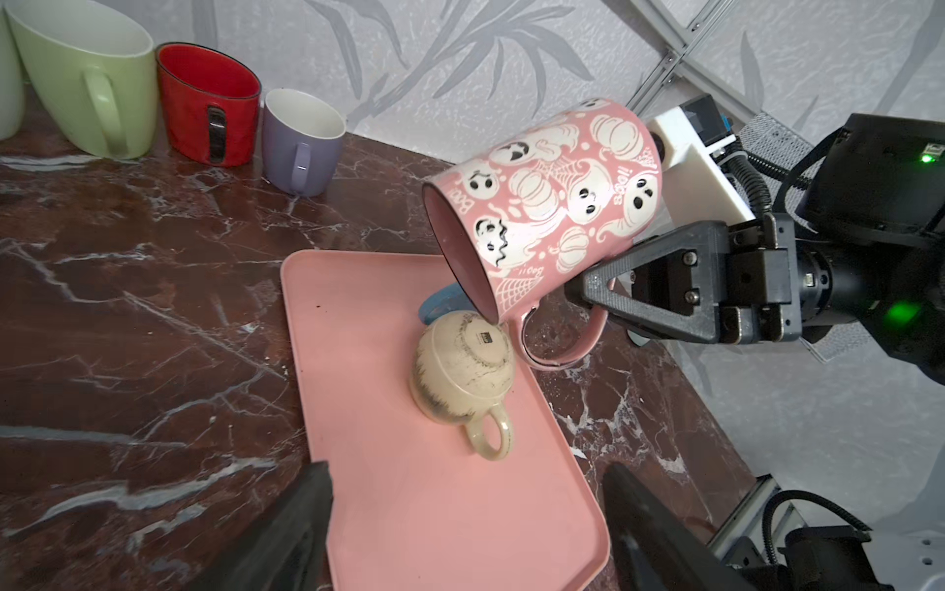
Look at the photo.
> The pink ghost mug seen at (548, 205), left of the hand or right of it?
Right.
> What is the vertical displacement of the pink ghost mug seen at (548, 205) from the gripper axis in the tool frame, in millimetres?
51 millimetres up.
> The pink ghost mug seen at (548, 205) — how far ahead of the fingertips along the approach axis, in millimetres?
104 millimetres.
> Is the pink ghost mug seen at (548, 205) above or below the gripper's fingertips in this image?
Above.
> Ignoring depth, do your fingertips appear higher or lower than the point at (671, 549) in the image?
Higher.
